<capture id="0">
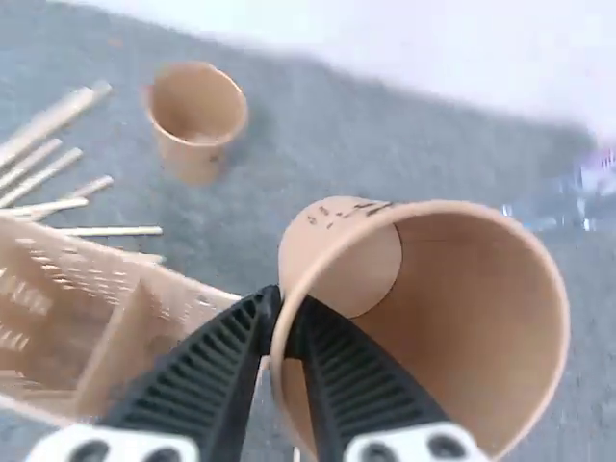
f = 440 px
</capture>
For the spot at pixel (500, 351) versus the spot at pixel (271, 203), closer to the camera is the spot at pixel (500, 351).
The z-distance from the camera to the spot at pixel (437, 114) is 20.7 inches.
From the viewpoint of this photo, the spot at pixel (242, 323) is 4.6 inches away.
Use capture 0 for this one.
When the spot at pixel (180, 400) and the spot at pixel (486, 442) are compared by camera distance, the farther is the spot at pixel (486, 442).
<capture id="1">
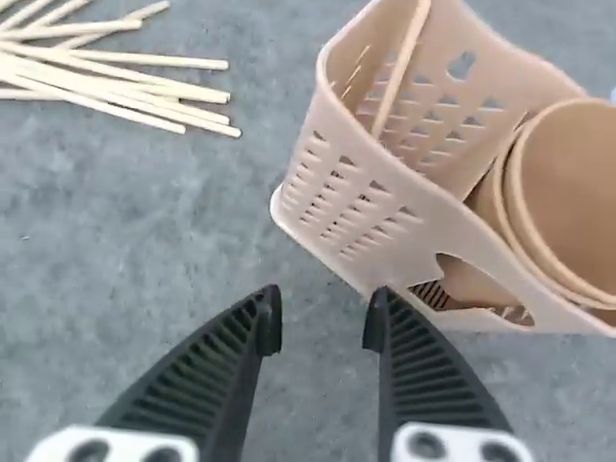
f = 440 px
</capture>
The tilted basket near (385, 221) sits 7.5 inches from the camera.
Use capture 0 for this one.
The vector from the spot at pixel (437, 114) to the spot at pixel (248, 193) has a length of 10.2 inches.
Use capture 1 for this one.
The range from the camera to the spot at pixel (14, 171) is 10.7 inches.
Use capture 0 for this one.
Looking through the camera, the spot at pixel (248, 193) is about 16.5 inches away.
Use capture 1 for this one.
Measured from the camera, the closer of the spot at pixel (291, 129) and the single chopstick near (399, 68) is the single chopstick near (399, 68).
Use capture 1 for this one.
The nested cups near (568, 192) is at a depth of 7.5 inches.
